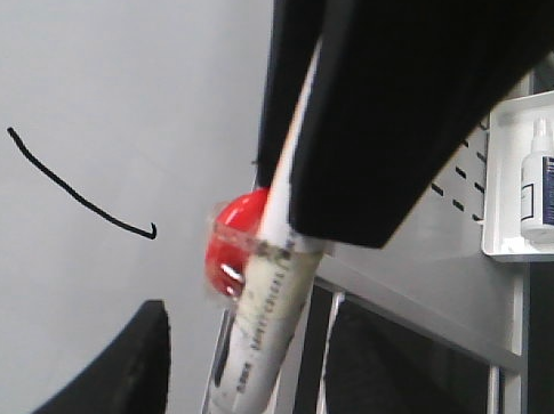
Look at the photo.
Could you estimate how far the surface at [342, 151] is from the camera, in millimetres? It's 96 millimetres away.
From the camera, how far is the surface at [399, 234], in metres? About 0.517 metres from the camera.
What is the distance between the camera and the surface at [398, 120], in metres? About 0.095 metres.
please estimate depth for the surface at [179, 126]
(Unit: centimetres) Looks like 35.4 centimetres.
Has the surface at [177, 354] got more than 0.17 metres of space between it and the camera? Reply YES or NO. YES
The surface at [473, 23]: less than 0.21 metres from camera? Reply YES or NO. YES
